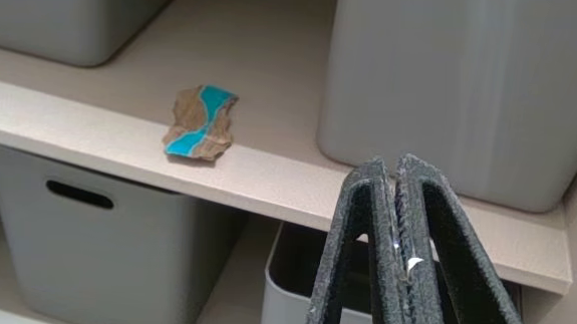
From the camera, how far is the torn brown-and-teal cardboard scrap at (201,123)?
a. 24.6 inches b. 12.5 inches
a.

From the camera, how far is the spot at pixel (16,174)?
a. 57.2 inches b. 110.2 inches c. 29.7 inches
c.

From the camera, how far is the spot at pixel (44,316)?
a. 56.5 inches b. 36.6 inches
b.

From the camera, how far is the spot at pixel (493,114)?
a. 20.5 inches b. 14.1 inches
a.

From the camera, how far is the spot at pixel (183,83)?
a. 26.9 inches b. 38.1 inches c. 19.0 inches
a.

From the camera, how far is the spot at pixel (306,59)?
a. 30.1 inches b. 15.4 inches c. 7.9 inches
a.

